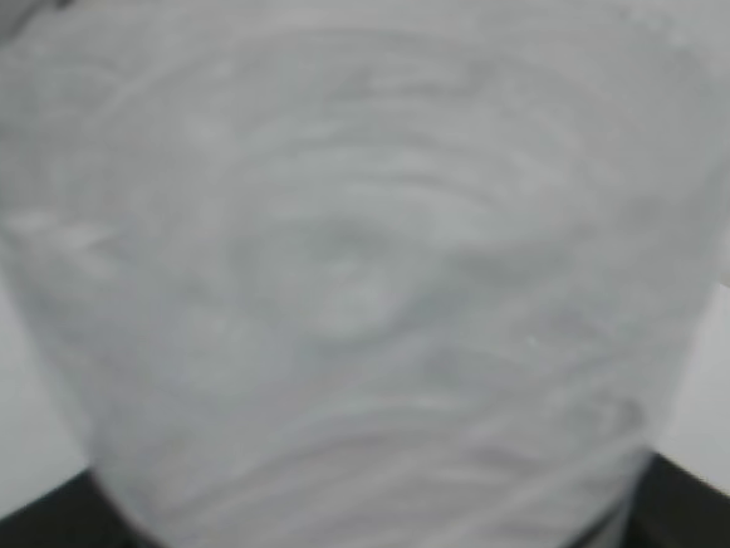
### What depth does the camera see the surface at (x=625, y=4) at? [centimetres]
about 41.3 cm

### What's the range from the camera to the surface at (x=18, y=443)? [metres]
about 0.335 m

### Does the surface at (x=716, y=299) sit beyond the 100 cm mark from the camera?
no

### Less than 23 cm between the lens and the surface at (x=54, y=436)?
no

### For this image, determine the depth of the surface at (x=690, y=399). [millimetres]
about 344 mm

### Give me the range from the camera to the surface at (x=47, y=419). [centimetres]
about 34.8 cm

